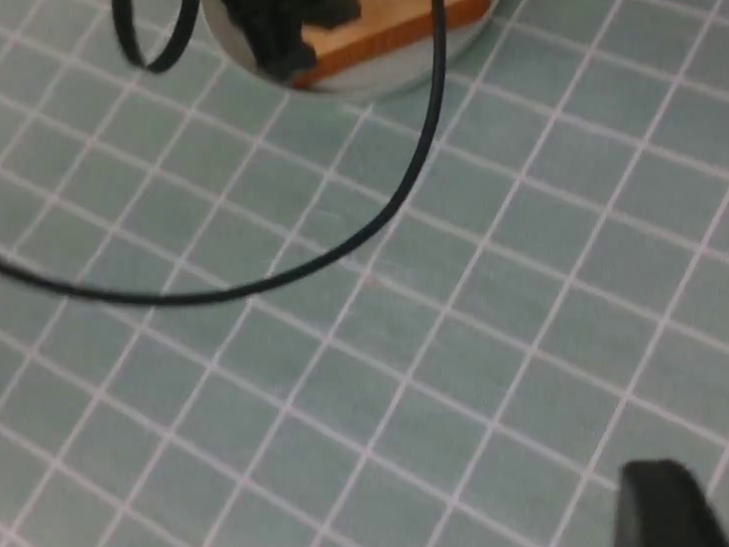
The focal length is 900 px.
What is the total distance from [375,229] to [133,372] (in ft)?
0.49

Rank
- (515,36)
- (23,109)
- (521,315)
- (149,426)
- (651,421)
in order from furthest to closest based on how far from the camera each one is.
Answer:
(23,109)
(515,36)
(149,426)
(521,315)
(651,421)

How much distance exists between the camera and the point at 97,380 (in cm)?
48.5

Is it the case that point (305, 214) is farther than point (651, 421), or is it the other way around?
point (305, 214)

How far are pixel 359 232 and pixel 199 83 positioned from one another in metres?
0.15

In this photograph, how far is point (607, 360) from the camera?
414 millimetres

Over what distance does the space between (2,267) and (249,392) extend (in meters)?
0.17

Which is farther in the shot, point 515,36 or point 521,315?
point 515,36

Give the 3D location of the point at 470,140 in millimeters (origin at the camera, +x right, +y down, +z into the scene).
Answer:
(57, -71, 480)

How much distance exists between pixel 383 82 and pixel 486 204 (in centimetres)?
9.7

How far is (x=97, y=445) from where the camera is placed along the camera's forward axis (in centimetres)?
47.0

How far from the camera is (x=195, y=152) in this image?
52.5 cm

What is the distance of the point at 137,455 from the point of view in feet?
1.51

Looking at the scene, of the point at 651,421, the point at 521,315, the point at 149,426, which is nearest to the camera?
the point at 651,421

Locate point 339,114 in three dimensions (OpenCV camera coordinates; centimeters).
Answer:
(-1.4, -8.9, 50.9)

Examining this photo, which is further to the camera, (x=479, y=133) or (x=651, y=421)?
(x=479, y=133)

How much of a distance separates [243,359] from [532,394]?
0.15 meters

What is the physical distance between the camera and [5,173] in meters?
0.56

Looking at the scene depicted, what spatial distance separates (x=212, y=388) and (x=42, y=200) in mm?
169

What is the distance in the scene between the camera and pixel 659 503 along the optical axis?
96mm

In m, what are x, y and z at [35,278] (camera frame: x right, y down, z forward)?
(-0.185, 0.003, 0.518)

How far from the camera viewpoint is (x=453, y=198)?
46.9 cm

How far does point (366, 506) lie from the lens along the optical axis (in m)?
0.42
